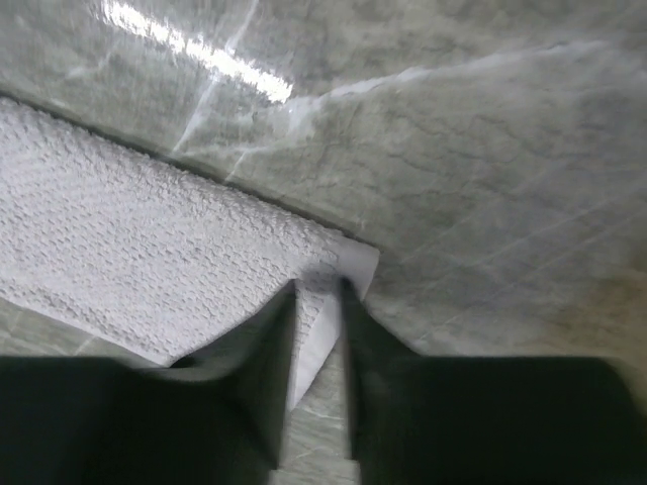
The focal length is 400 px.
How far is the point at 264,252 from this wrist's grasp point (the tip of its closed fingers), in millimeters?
26

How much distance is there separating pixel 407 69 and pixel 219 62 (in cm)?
5.5

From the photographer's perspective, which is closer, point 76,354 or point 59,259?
point 59,259

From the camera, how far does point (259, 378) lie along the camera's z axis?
7.7 centimetres

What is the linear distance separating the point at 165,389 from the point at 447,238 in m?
0.11

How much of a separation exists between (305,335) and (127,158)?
102mm

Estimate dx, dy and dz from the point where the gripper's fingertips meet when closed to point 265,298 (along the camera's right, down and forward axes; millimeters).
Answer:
(-23, 6, 21)

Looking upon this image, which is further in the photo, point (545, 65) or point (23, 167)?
point (23, 167)

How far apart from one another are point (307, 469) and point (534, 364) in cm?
27.0

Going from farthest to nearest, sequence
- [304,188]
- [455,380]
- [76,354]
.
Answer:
[76,354], [304,188], [455,380]

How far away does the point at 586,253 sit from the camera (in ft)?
0.41

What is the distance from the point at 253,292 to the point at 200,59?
0.303ft

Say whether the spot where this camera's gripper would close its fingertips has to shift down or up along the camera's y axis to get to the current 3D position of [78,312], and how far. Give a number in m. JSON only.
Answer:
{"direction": "down", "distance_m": 0.019}

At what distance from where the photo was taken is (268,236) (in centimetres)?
15.1

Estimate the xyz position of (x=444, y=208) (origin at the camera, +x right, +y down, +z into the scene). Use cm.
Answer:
(3.6, -1.0, 12.7)

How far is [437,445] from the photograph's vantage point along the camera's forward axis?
3.0cm

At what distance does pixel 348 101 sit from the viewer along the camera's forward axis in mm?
115

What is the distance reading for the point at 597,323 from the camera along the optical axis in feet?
0.46

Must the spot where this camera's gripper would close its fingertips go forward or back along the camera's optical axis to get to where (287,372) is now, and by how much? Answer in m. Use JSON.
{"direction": "back", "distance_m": 0.029}

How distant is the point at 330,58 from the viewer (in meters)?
0.11

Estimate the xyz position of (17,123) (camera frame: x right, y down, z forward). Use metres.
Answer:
(-0.117, -0.044, 0.147)

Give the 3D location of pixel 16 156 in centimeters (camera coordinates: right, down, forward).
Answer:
(-12.5, -3.3, 15.6)

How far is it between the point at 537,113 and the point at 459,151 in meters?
0.02

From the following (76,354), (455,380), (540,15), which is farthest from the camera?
(76,354)

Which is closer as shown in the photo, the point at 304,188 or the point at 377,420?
the point at 377,420

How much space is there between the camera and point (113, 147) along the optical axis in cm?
14.4

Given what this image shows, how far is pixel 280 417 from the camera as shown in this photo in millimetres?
106
